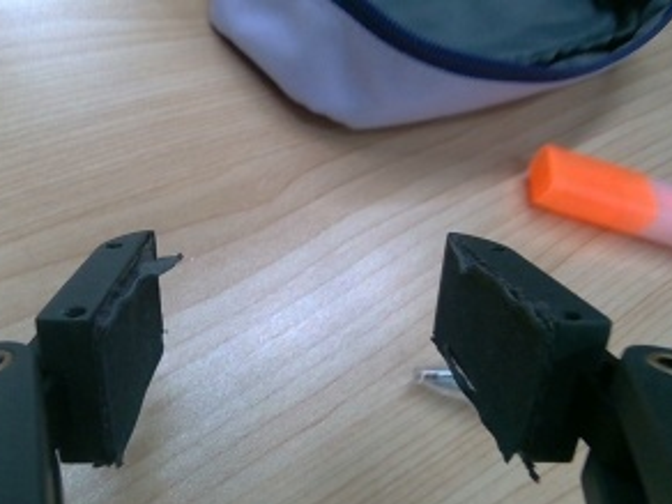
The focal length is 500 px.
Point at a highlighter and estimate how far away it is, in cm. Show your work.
Pixel: (634, 205)
Opposite edges: (637, 237), (654, 179)
Span in pixels = sqrt((654 - 637)**2 + (237 - 179)**2) = 60 px
Physical span ~ 2.3 cm
Depth = focal length * physical span / span in pixels = 500 * 2.3 / 60 = 19.2 cm
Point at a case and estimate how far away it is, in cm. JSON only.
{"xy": [424, 70], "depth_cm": 15.8}
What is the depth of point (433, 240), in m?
0.17
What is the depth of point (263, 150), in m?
0.18
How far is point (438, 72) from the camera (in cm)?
15.8
